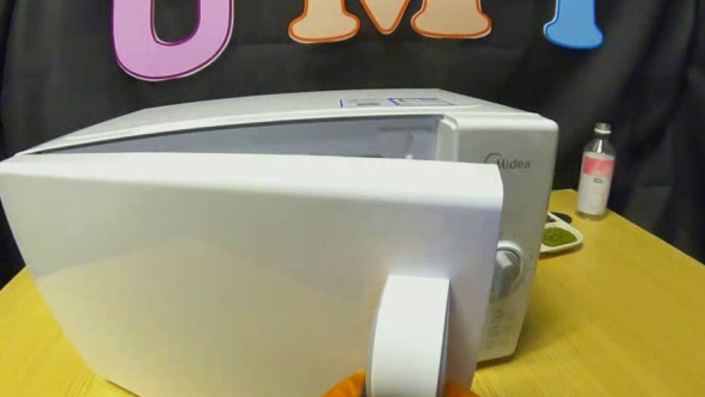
1. Depth-wise, how much farther is the pink label at (595, 170) than the microwave oven at (310, 238)? Tell me briefly.
I'd say 16.8 inches.
2. Find the real distance, not the image one, between the wooden table at (668, 334) and the round dial at (509, 264). Tell me briefly.
They're about 11.1 inches apart.
3. Determine whether the surface at (158, 243) is positioned farther from the camera than the wooden table at (668, 334).
No.
4. Give me the direct distance from the pink label at (595, 170) to the door at (238, 274). Tell me briefly.
I get 24.7 inches.
5. For the door at (238, 274) and the round dial at (509, 264), which is farther from the camera? Tell me briefly.
That's the round dial.
